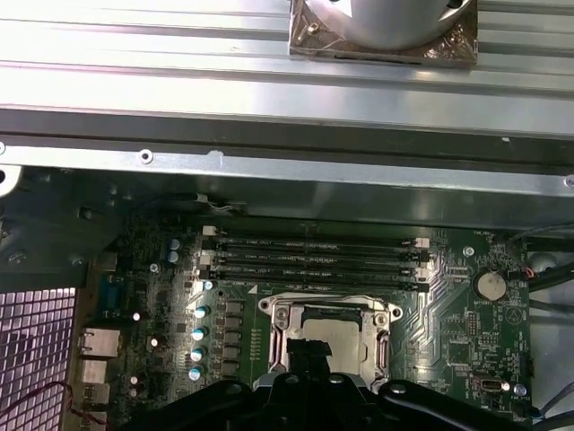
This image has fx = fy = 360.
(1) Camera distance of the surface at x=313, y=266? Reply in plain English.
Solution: It's 260 mm away.
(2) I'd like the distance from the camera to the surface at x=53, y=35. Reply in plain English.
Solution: That's 301 mm.
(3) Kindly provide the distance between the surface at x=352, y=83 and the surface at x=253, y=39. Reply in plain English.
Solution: Roughly 95 mm.
